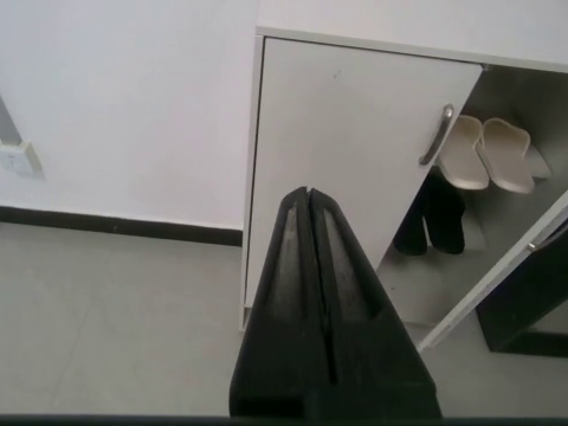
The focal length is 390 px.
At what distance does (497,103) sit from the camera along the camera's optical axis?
65.4cm

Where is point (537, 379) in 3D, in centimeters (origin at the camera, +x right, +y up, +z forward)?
(55.5, -36.4, 85.3)

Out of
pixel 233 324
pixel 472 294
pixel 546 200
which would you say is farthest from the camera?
pixel 233 324

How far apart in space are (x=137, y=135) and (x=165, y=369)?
45.8cm

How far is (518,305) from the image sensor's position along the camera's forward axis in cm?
77.1

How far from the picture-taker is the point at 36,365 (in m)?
0.738

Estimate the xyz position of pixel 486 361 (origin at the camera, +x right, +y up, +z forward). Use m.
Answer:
(0.450, -0.330, 0.866)

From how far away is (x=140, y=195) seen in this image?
33.47 inches

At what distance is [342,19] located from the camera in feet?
1.184

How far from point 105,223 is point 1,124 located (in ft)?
0.968

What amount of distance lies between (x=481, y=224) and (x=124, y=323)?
2.383 ft

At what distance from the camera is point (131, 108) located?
2.251ft

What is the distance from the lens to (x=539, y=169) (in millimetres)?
549

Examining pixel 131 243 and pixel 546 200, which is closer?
pixel 546 200

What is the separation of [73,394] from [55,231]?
0.398m

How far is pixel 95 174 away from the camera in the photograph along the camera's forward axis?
809 mm

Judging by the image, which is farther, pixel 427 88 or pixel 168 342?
pixel 168 342

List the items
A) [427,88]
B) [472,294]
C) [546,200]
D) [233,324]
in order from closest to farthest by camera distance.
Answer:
[427,88], [546,200], [472,294], [233,324]

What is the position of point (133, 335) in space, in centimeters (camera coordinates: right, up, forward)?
(-31.2, -25.2, 79.4)

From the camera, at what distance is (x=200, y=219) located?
35.47 inches

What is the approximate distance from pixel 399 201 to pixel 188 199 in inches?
19.82

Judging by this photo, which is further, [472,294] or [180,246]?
[180,246]

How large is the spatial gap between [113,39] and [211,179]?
30.9 centimetres
